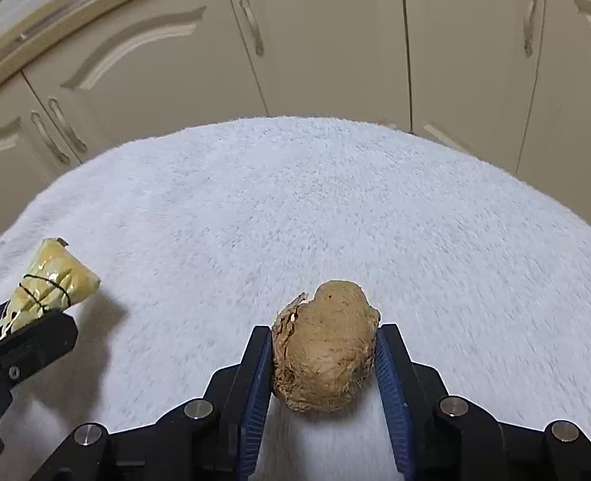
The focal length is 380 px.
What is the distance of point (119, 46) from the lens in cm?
59.9

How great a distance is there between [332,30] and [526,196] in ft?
2.573

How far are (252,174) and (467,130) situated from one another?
2.762ft

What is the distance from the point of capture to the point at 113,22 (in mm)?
562

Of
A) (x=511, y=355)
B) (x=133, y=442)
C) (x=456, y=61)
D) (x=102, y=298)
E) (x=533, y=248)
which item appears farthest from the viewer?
(x=456, y=61)

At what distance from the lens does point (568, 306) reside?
0.118 m

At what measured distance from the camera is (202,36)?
2.188 feet

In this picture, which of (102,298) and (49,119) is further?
(49,119)

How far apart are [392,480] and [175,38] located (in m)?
0.770

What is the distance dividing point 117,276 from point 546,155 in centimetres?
81.3

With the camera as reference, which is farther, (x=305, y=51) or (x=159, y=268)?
(x=305, y=51)

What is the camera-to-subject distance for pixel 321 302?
0.404 feet

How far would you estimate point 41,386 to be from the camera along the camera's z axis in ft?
0.508

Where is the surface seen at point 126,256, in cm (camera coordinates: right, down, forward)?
(-9.3, 0.8, 19.2)

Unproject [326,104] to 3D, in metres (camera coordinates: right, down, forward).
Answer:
(0.075, -0.348, 0.925)

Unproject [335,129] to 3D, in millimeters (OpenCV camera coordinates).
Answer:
(23, -64, 212)

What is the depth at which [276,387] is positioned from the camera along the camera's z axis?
0.112 metres

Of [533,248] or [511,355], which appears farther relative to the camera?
[533,248]

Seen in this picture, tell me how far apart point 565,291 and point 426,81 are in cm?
92.9

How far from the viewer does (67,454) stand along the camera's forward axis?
5.8cm

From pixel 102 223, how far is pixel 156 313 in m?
0.085

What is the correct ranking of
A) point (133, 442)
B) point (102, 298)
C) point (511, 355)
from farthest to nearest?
point (102, 298)
point (511, 355)
point (133, 442)

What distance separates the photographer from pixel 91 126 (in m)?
0.677
